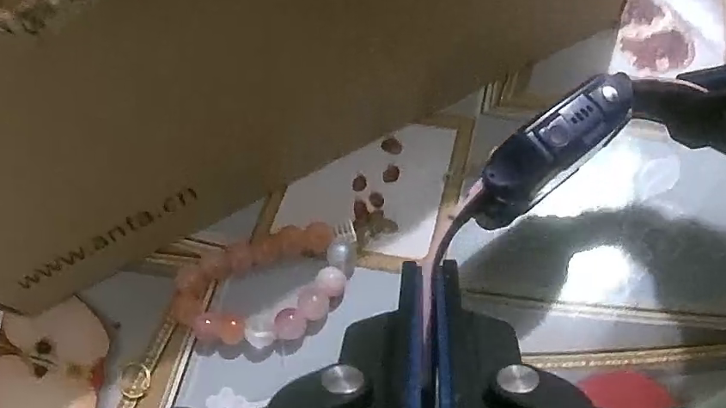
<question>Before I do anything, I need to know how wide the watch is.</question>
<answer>1.7 centimeters</answer>
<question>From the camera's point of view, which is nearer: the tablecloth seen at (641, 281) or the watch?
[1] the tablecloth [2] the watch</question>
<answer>[2] the watch</answer>
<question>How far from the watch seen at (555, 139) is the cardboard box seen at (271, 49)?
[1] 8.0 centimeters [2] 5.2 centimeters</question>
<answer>[1] 8.0 centimeters</answer>
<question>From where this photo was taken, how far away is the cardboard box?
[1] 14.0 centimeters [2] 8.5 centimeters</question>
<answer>[1] 14.0 centimeters</answer>
